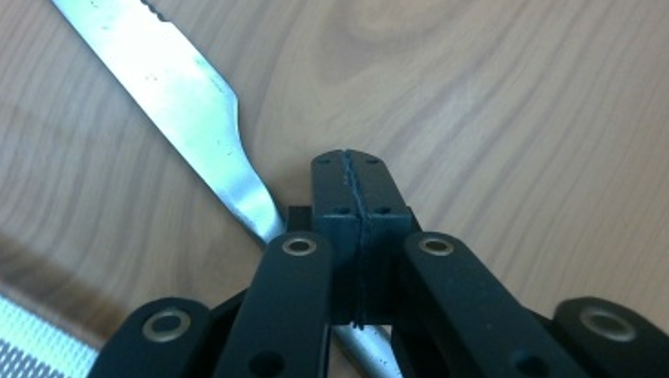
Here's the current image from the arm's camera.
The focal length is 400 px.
Operator: Does the knife seen at (170, 83) fall at a range of less than 4.3 cm from the camera? If it isn't there, say "not visible".
Robot: nope
Operator: Please report the distance between the lens and the spot at (456, 88). Measure in cm.
Robot: around 12.3 cm
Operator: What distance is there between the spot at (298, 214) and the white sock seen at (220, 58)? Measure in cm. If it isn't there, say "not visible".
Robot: not visible
Operator: How far apart are the spot at (21, 369) and the spot at (298, 22) in real space, point to point? Measure in cm.
Robot: around 11.6 cm
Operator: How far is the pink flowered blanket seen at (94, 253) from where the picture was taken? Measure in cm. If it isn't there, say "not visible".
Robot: not visible
